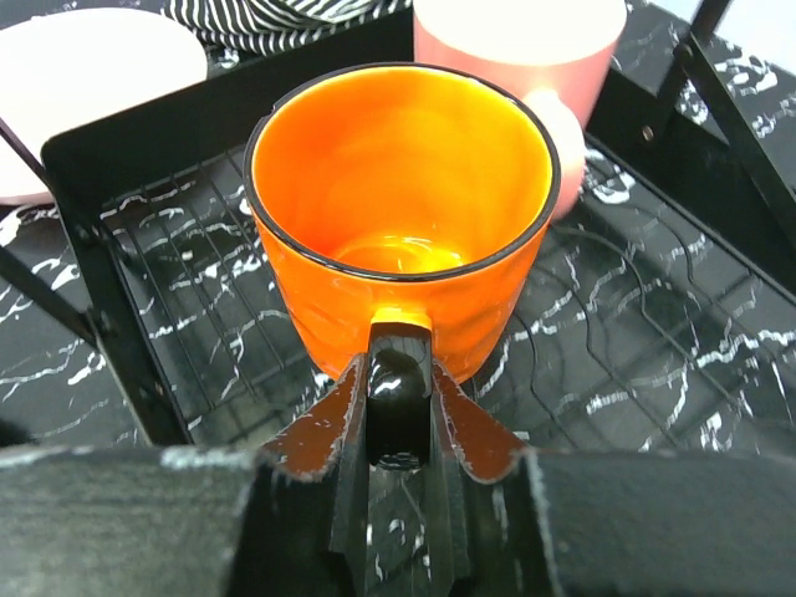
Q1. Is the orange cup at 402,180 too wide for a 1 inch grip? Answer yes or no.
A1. yes

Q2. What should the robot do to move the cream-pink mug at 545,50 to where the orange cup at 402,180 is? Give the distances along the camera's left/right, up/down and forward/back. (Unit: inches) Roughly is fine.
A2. 2 to the left, 2 down, 0 forward

